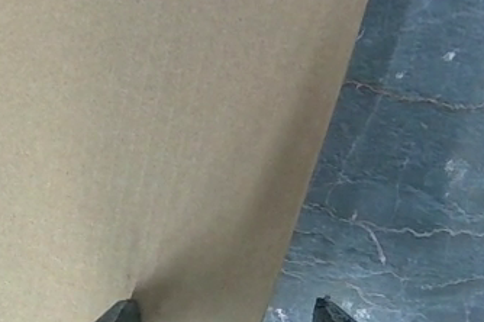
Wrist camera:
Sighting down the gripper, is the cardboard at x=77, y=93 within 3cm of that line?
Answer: no
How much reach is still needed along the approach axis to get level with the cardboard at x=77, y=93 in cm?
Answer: 3.3cm from the fingertips.
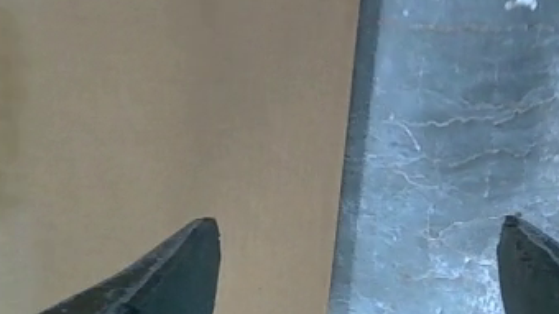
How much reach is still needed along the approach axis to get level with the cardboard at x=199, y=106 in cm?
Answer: 5.5cm from the fingertips.
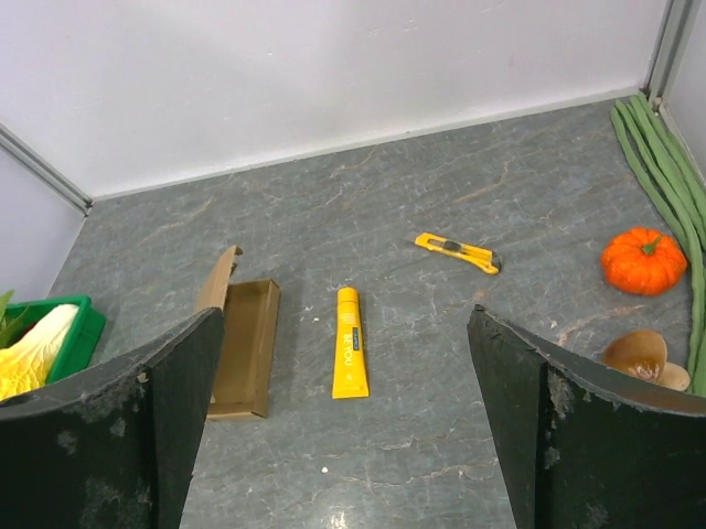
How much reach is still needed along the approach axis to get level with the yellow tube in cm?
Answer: 17.1cm from the fingertips.
